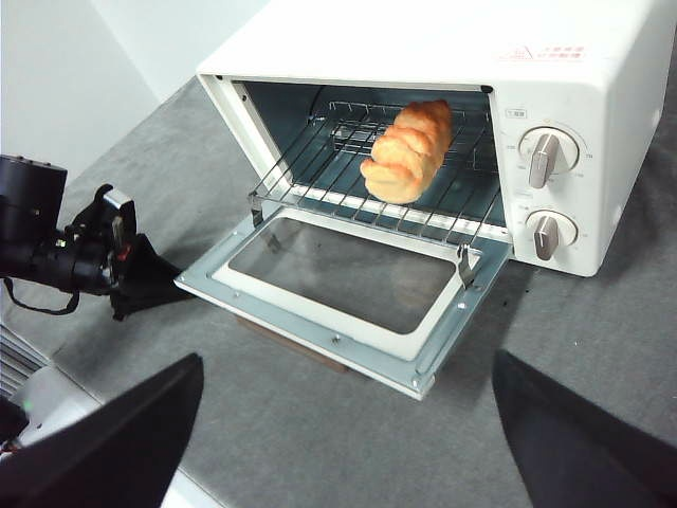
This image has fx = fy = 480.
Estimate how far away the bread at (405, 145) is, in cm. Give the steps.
Actual size: about 5.6 cm
Edges: (385, 132), (438, 167)
Apparent size = sqrt((438 - 385)^2 + (167 - 132)^2) = 64 px
Depth = focal length * actual size / apparent size = 480 * 5.6 / 64 = 42.0 cm
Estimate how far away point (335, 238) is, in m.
0.541
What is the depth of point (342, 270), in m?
0.507
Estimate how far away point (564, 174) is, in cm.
31.2
